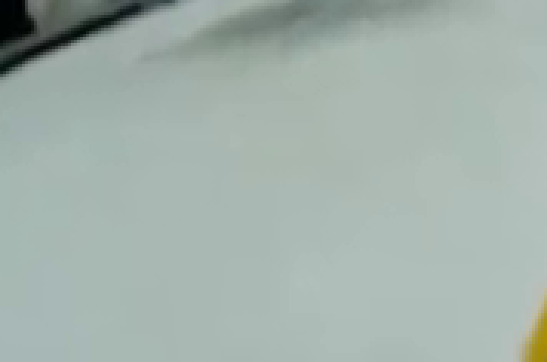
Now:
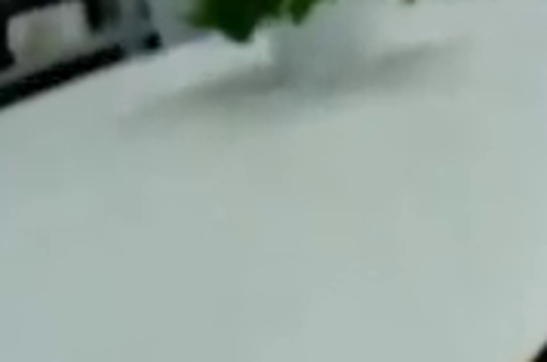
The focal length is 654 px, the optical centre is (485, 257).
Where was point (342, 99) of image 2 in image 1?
[361, 29]
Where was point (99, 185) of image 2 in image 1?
[110, 123]
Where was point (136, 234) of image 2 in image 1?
[143, 163]
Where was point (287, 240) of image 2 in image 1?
[297, 157]
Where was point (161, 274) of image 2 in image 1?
[165, 197]
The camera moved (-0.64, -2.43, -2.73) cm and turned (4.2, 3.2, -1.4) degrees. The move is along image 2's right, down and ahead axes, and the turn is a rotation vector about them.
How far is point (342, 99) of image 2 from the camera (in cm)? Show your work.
In image 1: (361, 29)
Lens distortion: too large to triangulate
Estimated depth ≈ 70.7 cm
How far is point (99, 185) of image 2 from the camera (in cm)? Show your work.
In image 1: (110, 123)
Lens distortion: too large to triangulate
Estimated depth ≈ 50.2 cm
